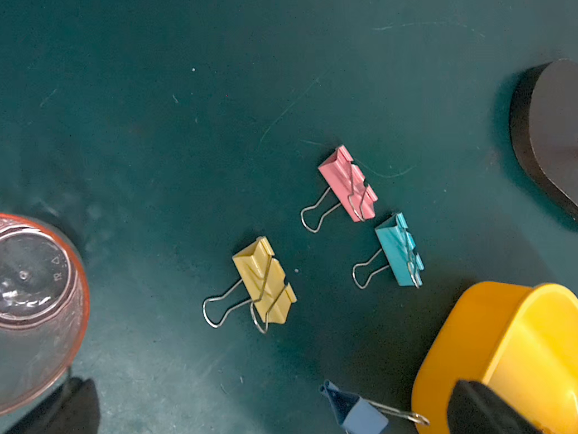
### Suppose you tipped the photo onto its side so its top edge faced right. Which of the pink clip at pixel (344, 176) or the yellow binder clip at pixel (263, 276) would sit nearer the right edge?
The pink clip

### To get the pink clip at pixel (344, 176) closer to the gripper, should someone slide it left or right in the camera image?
Left

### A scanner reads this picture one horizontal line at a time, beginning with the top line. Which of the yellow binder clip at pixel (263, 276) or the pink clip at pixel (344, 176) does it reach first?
The pink clip

